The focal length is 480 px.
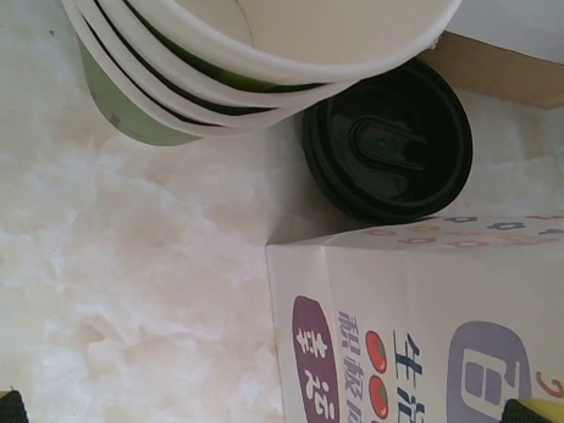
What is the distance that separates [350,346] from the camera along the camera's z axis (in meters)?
0.190

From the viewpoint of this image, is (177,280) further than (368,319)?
Yes

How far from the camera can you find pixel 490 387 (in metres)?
0.130

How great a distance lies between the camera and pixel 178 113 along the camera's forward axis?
0.425 ft

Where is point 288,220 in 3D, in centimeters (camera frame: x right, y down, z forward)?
(0.3, 0.5, 26.0)

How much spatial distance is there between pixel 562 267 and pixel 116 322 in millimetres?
184

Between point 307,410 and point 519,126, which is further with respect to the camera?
point 519,126

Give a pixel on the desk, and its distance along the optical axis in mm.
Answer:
(121,289), 223 mm

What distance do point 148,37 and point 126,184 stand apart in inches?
5.51

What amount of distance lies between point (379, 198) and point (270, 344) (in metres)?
0.095

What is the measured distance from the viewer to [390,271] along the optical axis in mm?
166

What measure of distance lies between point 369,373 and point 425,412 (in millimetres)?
30

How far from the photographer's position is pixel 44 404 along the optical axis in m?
0.206

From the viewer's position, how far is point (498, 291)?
12.7 cm

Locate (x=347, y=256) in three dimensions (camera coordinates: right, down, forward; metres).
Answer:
(0.025, 0.018, 0.187)

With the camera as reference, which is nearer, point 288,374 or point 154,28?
point 154,28

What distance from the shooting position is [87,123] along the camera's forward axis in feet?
0.722

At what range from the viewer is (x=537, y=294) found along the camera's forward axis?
0.118 m
